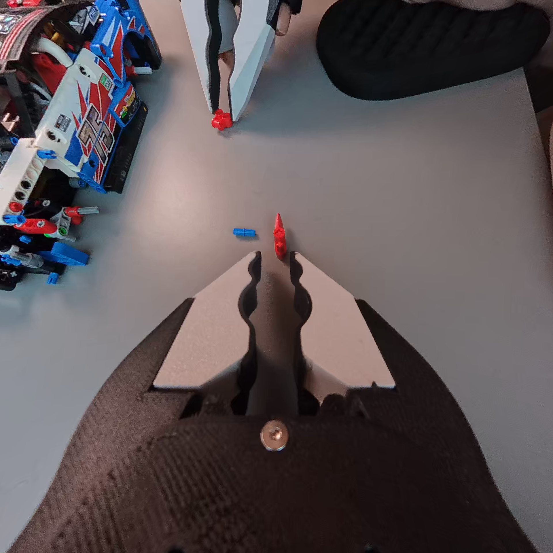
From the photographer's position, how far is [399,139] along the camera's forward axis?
0.187 metres

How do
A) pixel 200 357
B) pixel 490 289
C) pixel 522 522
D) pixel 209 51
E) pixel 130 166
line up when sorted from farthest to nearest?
pixel 130 166, pixel 209 51, pixel 490 289, pixel 522 522, pixel 200 357

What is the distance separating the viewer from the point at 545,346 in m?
0.132

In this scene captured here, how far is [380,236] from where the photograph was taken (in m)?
0.162

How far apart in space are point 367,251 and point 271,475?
0.143m

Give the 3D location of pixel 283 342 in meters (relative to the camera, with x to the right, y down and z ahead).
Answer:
(0.005, 0.041, 0.145)

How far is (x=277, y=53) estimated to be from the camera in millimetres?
231

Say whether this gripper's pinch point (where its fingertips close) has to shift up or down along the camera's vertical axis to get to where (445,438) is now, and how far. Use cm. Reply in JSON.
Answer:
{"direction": "down", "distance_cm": 5.2}

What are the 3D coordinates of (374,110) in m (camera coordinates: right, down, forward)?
(0.084, -0.142, 0.198)

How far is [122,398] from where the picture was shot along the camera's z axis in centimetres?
6.0

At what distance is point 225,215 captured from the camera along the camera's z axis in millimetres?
178

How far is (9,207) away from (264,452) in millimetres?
193

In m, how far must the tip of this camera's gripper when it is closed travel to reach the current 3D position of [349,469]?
0.120

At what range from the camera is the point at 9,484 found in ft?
0.430

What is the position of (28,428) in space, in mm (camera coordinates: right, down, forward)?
(-150, 92, 140)

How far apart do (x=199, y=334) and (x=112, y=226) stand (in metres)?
0.157

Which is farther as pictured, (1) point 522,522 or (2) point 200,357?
(1) point 522,522

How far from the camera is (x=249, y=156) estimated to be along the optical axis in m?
0.194

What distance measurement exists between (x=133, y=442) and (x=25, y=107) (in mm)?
215

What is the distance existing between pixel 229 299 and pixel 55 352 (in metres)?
0.146

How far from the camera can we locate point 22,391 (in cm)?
14.7

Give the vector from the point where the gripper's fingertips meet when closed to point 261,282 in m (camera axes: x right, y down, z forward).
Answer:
(-0.011, 0.018, 0.006)

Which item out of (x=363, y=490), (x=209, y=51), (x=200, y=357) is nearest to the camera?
(x=363, y=490)

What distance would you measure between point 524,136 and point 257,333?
24.9cm

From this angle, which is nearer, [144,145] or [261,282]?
[261,282]

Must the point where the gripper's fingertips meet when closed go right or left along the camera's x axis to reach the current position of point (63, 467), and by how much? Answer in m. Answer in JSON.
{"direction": "left", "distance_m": 0.045}
